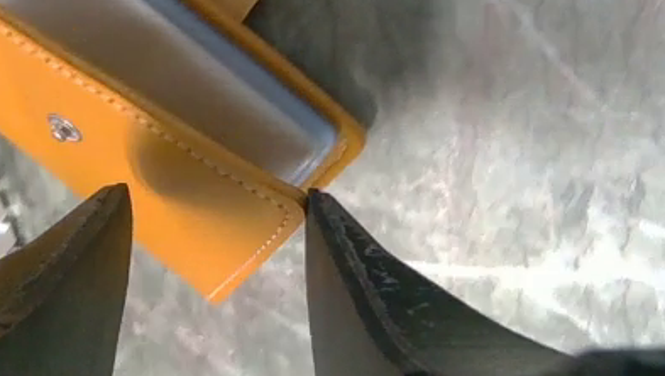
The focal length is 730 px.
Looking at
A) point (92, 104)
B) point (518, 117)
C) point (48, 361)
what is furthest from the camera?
point (518, 117)

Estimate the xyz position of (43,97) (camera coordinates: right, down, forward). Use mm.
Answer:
(-61, -19, 148)

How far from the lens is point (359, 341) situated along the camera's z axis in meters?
0.079

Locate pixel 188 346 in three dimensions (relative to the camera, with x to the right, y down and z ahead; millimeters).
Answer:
(-47, 50, 236)

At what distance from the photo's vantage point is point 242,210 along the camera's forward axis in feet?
0.487

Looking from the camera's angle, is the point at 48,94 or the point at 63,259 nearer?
the point at 63,259

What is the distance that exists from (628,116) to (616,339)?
6.0cm

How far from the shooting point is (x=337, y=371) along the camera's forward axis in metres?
0.093

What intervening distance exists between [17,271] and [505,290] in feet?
0.429

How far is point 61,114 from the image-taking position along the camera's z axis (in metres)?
0.150

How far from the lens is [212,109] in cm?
17.0

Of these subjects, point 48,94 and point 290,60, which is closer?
point 48,94

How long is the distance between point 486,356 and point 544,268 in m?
0.120

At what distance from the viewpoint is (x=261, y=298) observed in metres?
0.218

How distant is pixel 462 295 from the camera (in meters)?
0.197

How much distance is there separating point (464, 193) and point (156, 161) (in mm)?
76

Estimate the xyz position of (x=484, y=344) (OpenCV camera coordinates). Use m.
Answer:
(0.015, 0.015, 0.076)

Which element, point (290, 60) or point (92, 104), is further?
point (290, 60)

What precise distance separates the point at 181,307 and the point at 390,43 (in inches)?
4.37

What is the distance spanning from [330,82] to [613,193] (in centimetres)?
6.8

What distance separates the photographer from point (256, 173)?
0.471 ft

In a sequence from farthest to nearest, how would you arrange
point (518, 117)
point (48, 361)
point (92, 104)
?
point (518, 117) → point (92, 104) → point (48, 361)

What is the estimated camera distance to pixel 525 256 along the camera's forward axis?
0.186 metres
